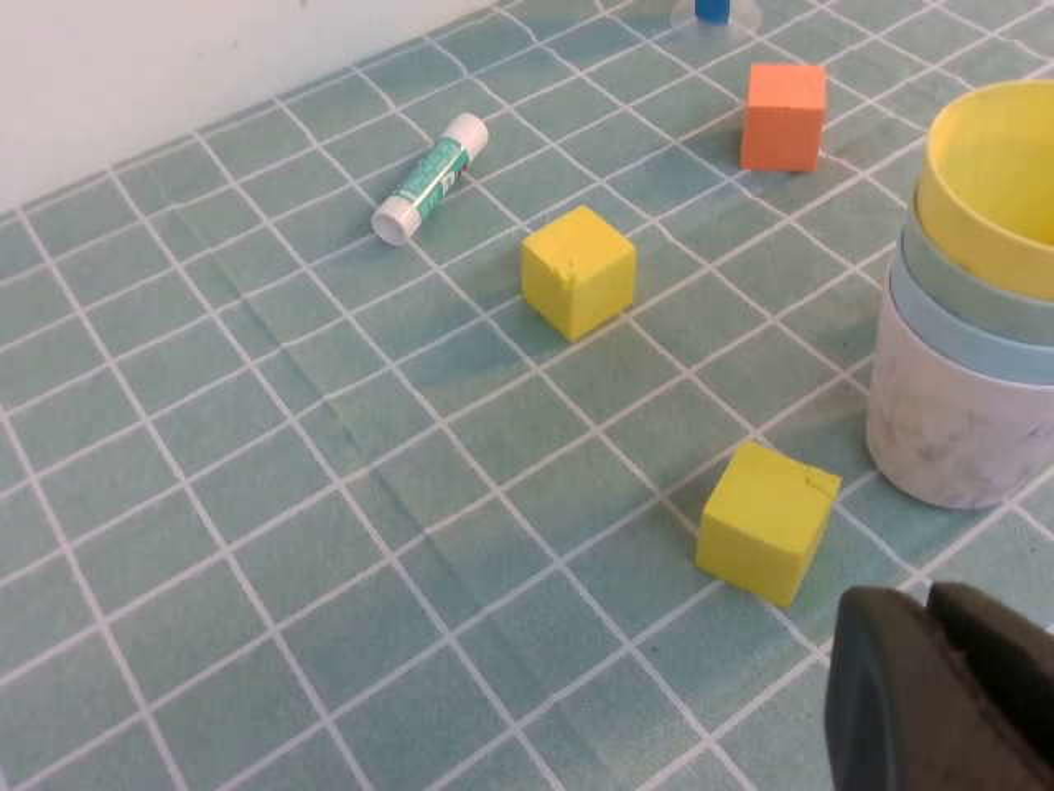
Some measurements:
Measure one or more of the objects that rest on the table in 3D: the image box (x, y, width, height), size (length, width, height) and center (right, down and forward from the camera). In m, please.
yellow cube: [697, 442, 145, 164]; [0.036, 0.036, 0.036]; [0.083, 0.047, 0.345] m
yellow cube: [522, 206, 114, 135]; [0.038, 0.035, 0.039]; [0.022, -0.048, 0.429] m

